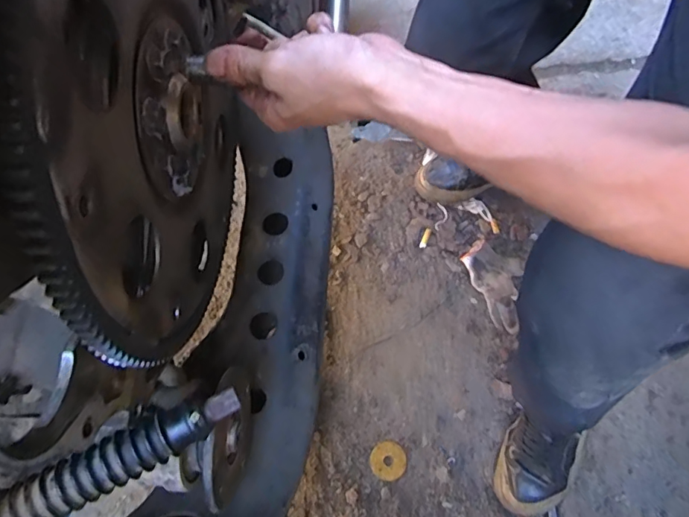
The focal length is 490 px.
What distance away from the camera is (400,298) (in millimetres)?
903

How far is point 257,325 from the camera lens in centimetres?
53.1

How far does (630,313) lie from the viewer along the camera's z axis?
0.990ft

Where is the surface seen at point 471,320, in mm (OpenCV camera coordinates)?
(230, 113, 881)

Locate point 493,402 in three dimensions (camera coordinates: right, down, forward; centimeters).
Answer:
(25.0, 24.2, 81.5)

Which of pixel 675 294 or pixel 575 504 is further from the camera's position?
pixel 575 504

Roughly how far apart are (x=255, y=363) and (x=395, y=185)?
582 millimetres

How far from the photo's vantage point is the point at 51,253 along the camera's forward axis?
0.19 meters

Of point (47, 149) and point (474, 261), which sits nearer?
point (47, 149)

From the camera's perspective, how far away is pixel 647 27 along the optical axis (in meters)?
1.10

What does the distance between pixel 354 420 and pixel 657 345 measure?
0.58 m

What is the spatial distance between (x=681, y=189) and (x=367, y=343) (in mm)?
677

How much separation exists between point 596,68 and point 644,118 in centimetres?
98.2

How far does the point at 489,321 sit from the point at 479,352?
0.202 ft

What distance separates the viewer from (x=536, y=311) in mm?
378

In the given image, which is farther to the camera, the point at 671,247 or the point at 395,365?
the point at 395,365

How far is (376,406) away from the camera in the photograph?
0.83 metres

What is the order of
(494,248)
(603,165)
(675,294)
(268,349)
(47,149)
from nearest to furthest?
(47,149) → (603,165) → (675,294) → (268,349) → (494,248)

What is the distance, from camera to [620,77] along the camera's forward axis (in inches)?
41.26

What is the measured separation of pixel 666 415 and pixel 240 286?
2.301 feet

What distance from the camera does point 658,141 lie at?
0.788 ft

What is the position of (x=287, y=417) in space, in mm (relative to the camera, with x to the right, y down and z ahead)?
(-58, 162, 494)

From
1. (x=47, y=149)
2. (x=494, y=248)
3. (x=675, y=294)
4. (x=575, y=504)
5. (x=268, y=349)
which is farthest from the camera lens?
(x=494, y=248)
